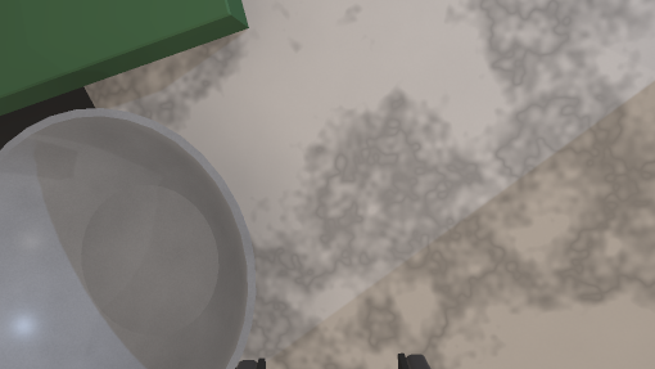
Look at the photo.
Depth of the bowl at (105, 270) from the viewer (centimetres)?
Answer:
23.3 centimetres.
Less than 10 centimetres from the camera: is that where the spot at pixel (654, 46) is? Return a boolean.
Answer:
False
For this image, determine the depth of the spot at pixel (412, 212). Give it in centimetres.
Answer:
20.8 centimetres.
